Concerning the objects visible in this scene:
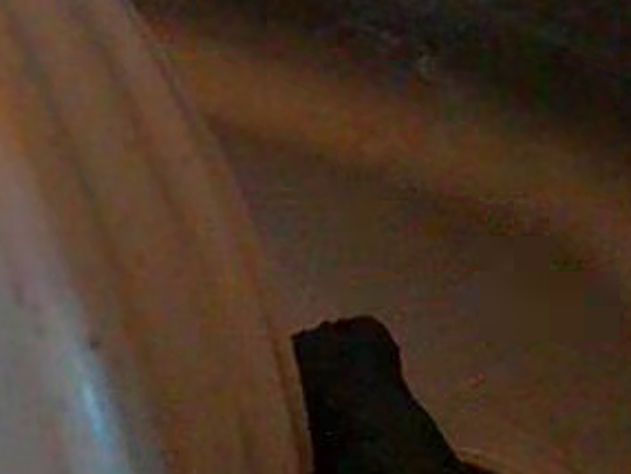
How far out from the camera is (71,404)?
4.8 centimetres

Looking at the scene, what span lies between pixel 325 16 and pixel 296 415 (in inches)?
10.56

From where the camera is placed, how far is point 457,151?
323mm

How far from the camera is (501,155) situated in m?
0.320

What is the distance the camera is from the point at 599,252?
30.8 centimetres

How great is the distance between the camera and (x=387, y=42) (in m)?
0.320

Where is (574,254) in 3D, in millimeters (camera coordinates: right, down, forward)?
(86, 6, 309)

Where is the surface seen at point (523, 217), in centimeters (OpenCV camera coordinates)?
(7.0, -0.7, 31.5)

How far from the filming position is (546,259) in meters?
0.309

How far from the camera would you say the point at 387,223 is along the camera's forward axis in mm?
317

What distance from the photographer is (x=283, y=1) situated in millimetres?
319

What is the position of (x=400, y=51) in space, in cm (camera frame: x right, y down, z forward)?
(2.9, -6.5, 32.1)

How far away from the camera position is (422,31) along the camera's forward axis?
314 millimetres
